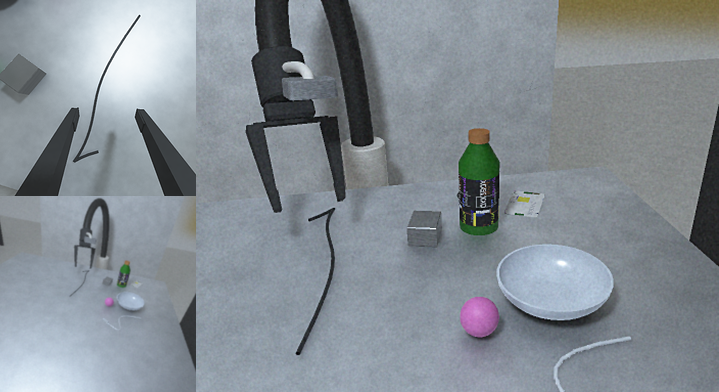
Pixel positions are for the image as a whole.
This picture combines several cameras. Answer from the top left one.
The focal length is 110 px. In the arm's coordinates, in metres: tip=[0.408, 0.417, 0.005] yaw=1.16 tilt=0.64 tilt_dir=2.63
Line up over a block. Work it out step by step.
Block: pixel (21, 75)
Where the gripper would land if it went straight down: (103, 110)
Gap right in the picture ~ -0.138 m
Gap up in the picture ~ 0.057 m
Picture right, in the arm's axes = (cos(yaw), sin(yaw)) = (cos(1.16), sin(1.16)) = (0.399, 0.917)
Picture up, in the arm's axes = (-sin(yaw), cos(yaw)) = (-0.917, 0.399)
Move = gap right * picture right + gap up * picture up = -0.138 * (0.399, 0.917) + 0.057 * (-0.917, 0.399) = (-0.107, -0.104) m
Goal = tip + move = (0.408, 0.417) + (-0.107, -0.104) = (0.301, 0.313) m
Distance to move = sqrt((-0.107)**2 + (-0.104)**2) = 0.149 m
Lined up already (within 0.02 m)? 0.149 >= 0.02, so no
